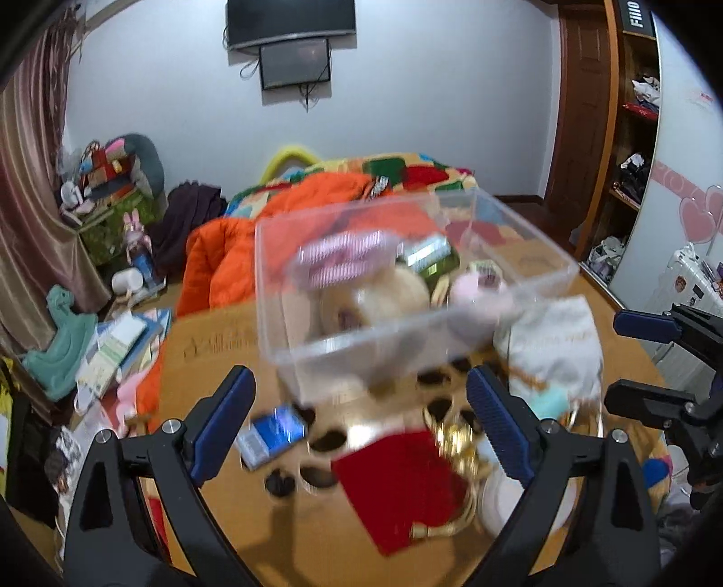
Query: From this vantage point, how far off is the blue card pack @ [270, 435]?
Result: Approx. 17 centimetres.
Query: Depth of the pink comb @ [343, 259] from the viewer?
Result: Approx. 18 centimetres.
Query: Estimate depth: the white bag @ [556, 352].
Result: Approx. 17 centimetres.
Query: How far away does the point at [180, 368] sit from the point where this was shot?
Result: Approx. 21 centimetres.
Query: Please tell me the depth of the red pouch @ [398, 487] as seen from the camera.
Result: Approx. 14 centimetres.
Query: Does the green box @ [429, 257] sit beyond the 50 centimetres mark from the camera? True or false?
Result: False.
